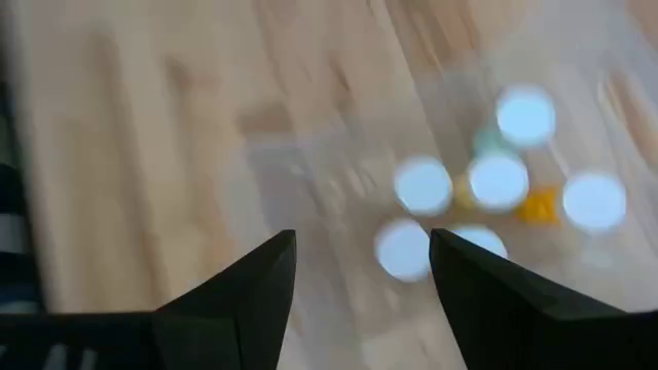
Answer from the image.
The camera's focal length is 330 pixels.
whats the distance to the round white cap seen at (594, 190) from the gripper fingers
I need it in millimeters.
That's about 110mm.

